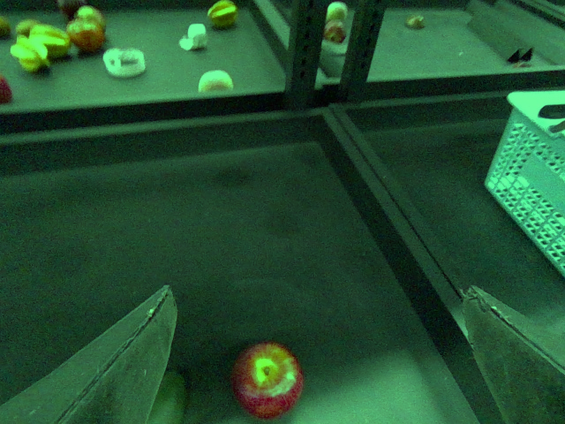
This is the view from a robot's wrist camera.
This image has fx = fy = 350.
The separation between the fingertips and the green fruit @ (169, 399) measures 328 mm.
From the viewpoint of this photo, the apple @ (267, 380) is 368 mm away.
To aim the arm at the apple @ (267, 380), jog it 26 mm left and 264 mm down.
